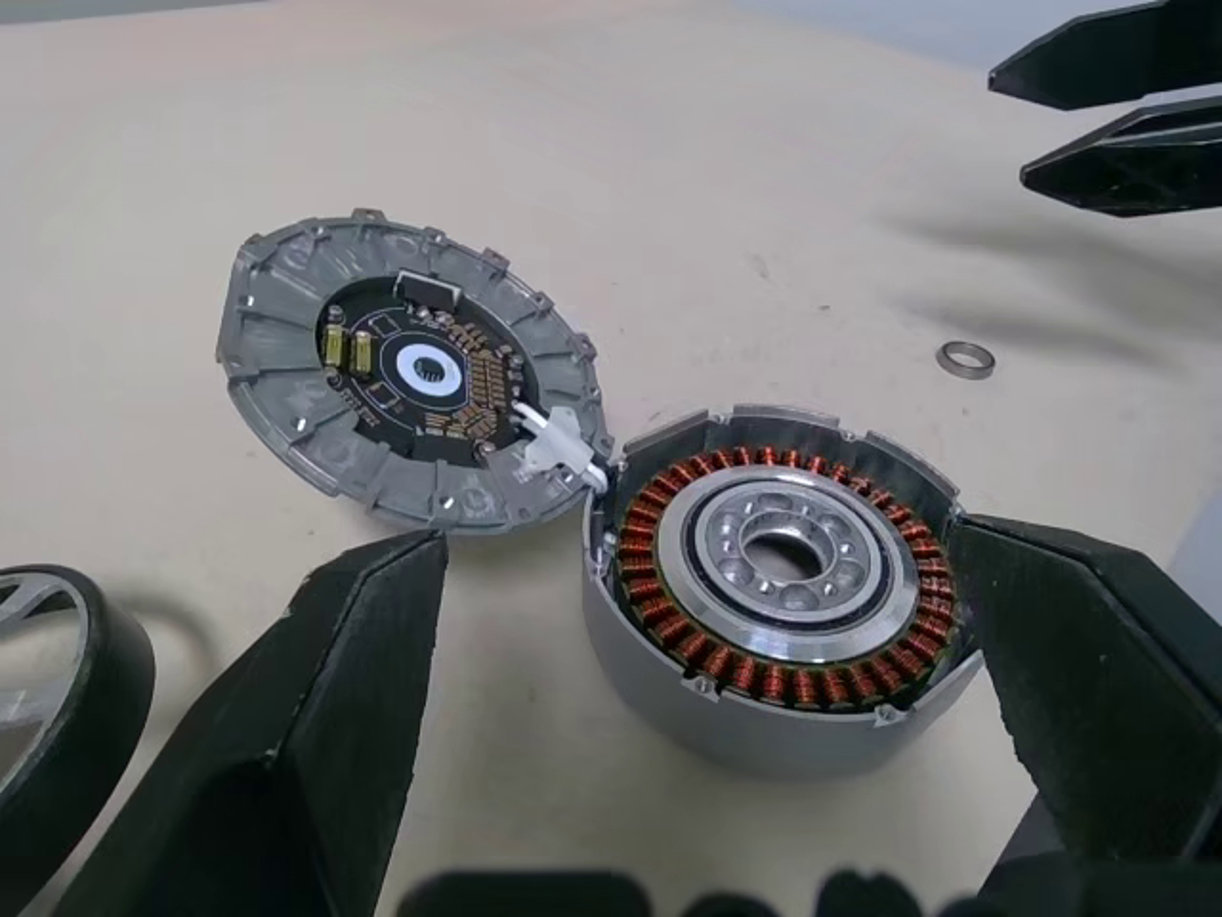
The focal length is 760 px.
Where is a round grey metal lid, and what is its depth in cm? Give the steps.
Location: (409, 377)
Edges: (224, 313), (612, 442)
Apparent size = √((612 − 224)² + (442 − 313)²) = 409 px
Physical size ≈ 8.4 cm
Distance from the camera = focal length × physical size ÷ apparent size = 760 × 8.4 ÷ 409 = 15.6 cm
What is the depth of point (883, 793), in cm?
14.8
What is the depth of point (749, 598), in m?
0.15
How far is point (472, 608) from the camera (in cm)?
16.8
